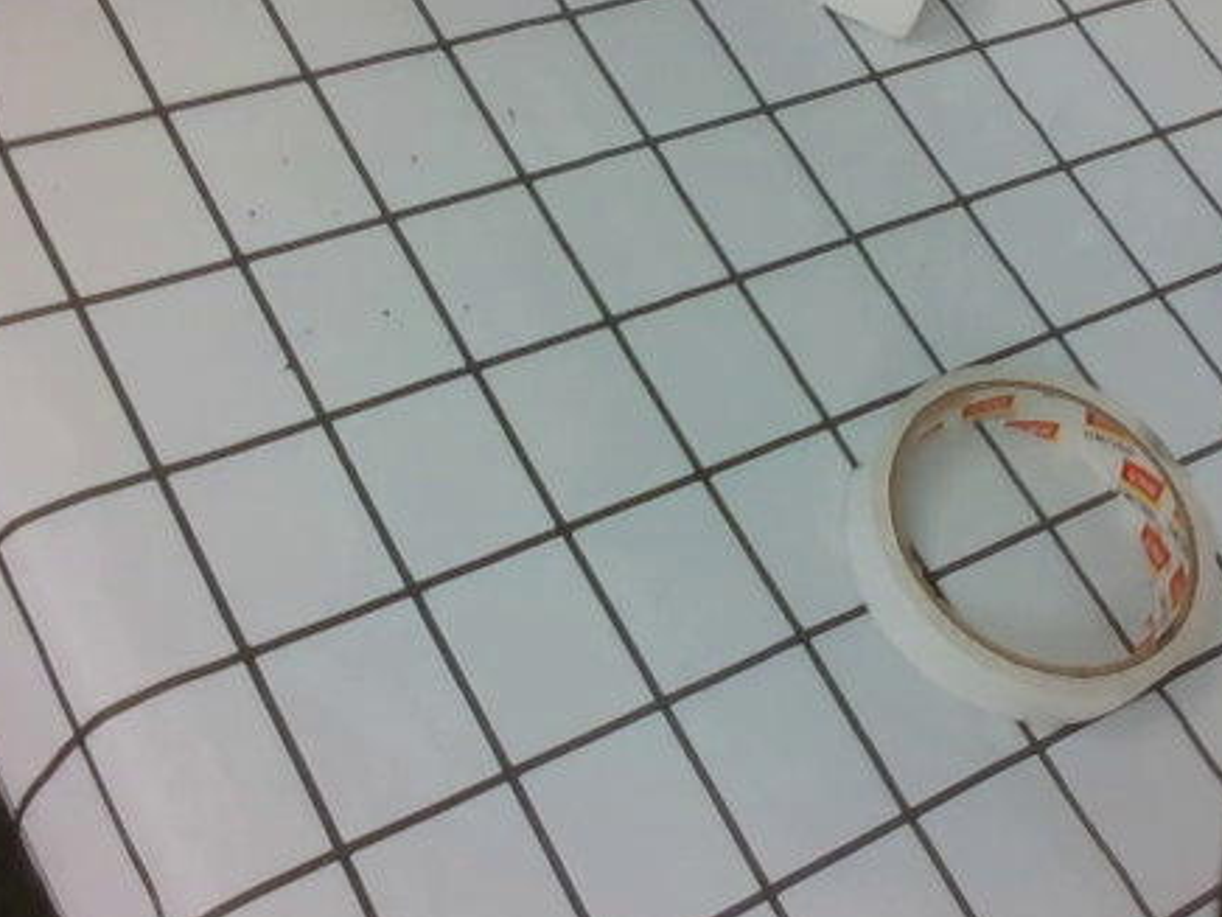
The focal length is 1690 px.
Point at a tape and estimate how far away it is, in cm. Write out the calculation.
Position in the image: (1035, 542)
Opposite edges: (909, 396), (1145, 692)
Apparent size = sqrt((1145 - 909)^2 + (692 - 396)^2) = 379 px
True size ≈ 9.4 cm
Distance = focal length * true size / apparent size = 1690 * 9.4 / 379 = 41.9 cm
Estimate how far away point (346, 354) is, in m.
0.42
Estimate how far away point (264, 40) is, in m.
0.46
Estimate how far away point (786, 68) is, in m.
0.50
